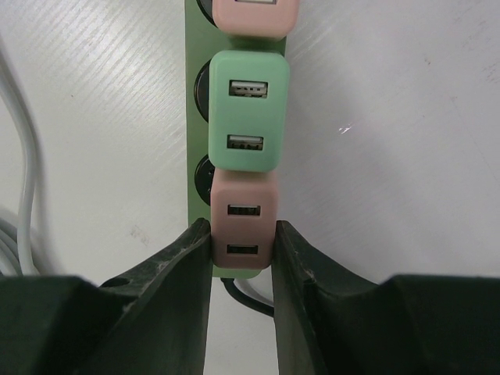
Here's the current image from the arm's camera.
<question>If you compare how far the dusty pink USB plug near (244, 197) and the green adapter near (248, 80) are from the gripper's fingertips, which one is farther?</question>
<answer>The green adapter.</answer>
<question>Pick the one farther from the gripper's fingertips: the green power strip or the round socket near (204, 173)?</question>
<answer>The green power strip.</answer>
